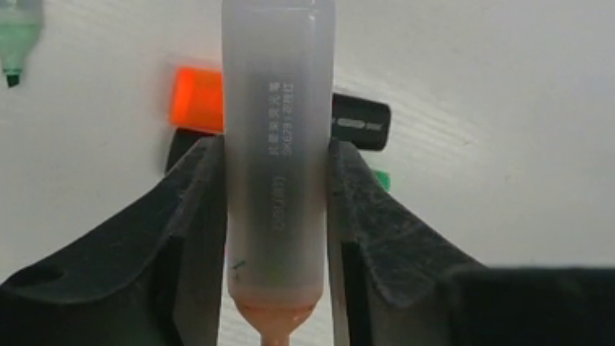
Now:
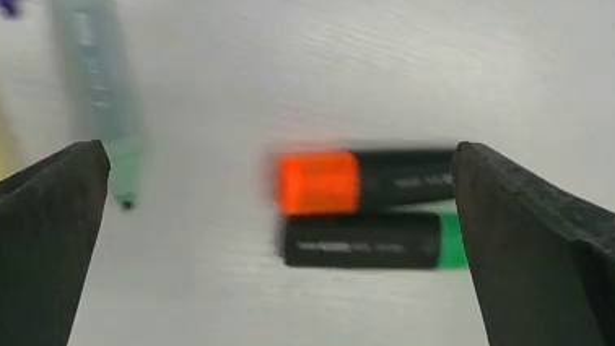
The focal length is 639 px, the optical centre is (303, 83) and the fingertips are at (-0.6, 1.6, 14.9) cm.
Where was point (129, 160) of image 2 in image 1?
[22, 33]
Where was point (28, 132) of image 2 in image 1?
out of view
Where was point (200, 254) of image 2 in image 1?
[81, 147]
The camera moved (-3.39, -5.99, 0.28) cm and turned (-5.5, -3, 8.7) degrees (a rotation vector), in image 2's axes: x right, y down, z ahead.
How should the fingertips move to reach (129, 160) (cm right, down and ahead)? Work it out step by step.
Match in image 1: (22, 33)
Lens distortion: small
With the camera's turn undone = (22, 33) rotated by (5.5, 3, -8.7) degrees = (50, 13)
Disparity in y = 13 - 160 = -147 px
Pixels from centre = 13 - 83 = -70 px
Depth = (focal length * move down - pixels from centre * move ahead) / disparity = (639 * (-5.99) - (-70) * 0.28) / (-147) = (-3827.61 - (-19.6)) / (-147) = -3808.01 / (-147) = 25.9 cm
Right of the camera = (x - centre x) * depth / focal length = (129 - 303) * 25.9 / 639 = -7.1 cm
Down from the camera = (y - centre y) * depth / focal length = (160 - 83) * 25.9 / 639 = 3.1 cm
Offset = (right, down, depth) - fingertips = (-7.1, 3.1, 25.9) - (-0.6, 1.6, 14.9) = (-6.5, 1.5, 11.0) cm
Between the fingers? no
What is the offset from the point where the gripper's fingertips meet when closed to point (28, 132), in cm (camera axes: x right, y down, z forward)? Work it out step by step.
Match in image 1: out of view, so can't triangulate
Estimated depth ~ 25.3 cm
Right of the camera = (x - centre x) * depth / focal length = (28 - 303) * 25.3 / 639 = -10.9 cm
Down from the camera = (y - centre y) * depth / focal length = (132 - 83) * 25.3 / 639 = 1.9 cm
Offset = (right, down, depth) - fingertips = (-10.9, 1.9, 25.3) - (-0.6, 1.6, 14.9) = (-10.3, 0.3, 10.4) cm
Between the fingers? no
